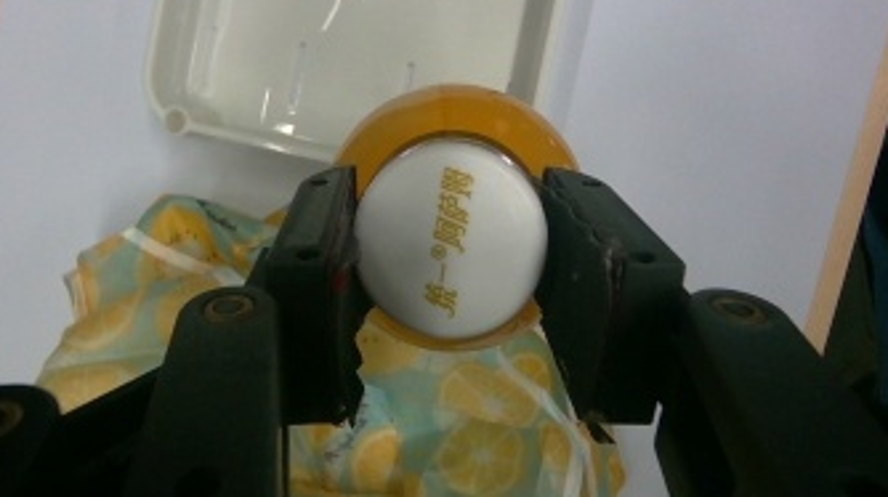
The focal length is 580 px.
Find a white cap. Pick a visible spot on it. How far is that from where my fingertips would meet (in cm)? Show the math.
Where the fingertips would meet: at (445, 235), depth ≈ 11.4 cm
White cap: at (453, 235), depth ≈ 9.5 cm
Ahead = object depth - fingertip depth = 9.5 - 11.4 = -1.9 cm
Right of the fingertips ≈ 0.0 cm
Down from the fingertips ≈ -0.1 cm
Total distance = √(ahead² + right² + down²) = √((-1.9)² + 0.0² + (-0.1)²) = 1.9 cm
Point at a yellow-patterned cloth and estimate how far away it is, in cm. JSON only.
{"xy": [463, 442], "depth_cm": 31.0}
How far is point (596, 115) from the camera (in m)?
0.307
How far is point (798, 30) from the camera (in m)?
0.289
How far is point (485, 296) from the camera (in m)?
0.095
